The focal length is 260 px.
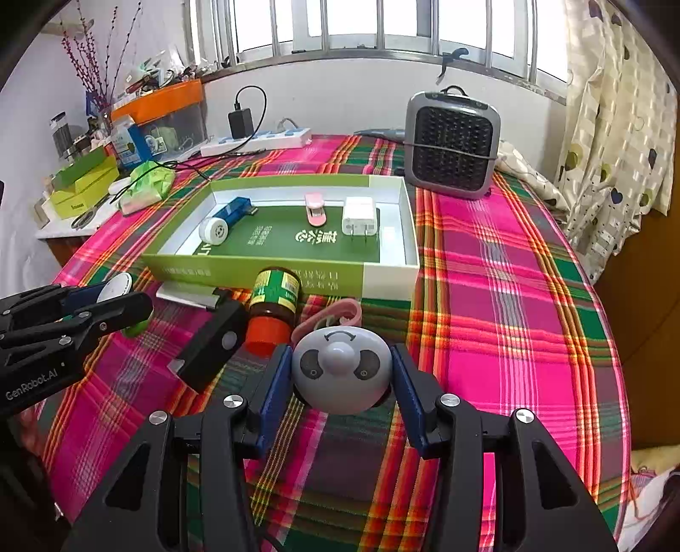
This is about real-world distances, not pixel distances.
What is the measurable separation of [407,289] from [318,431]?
0.368 ft

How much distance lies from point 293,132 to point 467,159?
0.364m

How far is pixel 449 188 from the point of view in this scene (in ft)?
0.955

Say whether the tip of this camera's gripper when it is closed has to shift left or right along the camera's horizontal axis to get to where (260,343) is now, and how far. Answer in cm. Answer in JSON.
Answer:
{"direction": "left", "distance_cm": 4.6}

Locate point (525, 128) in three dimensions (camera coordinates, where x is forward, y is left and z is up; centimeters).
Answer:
(47.4, -50.6, 42.3)

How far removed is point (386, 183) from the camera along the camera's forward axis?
0.269 meters

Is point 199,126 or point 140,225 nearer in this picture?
point 140,225

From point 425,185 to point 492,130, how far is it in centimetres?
11.6

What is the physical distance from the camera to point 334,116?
0.593m

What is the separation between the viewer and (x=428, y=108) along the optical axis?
236 mm

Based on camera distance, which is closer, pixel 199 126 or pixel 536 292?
pixel 536 292

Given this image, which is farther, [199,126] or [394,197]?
[199,126]

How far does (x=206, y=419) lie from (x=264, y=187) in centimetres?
27.9

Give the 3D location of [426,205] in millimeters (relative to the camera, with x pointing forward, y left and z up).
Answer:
(281, -102, 92)

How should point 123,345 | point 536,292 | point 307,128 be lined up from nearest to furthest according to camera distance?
point 123,345, point 536,292, point 307,128

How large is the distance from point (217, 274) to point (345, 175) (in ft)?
0.561

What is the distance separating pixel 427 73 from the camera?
0.458 metres

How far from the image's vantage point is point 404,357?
0.340 feet

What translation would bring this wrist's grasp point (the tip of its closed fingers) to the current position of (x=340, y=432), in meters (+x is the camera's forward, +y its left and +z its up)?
(0.000, 0.000, -0.046)

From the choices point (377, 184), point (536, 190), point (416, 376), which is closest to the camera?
point (416, 376)

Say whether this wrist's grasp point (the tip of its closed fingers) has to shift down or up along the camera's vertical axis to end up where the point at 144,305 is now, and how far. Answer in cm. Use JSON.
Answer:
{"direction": "up", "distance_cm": 2.4}

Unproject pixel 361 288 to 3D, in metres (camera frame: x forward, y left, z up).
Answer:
(0.187, -0.016, -0.003)

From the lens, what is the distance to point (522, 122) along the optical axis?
0.466 m

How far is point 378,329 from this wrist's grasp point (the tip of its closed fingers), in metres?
0.054

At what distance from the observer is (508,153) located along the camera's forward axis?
366mm

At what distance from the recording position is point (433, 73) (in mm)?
454

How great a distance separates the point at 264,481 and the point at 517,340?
7.58 inches
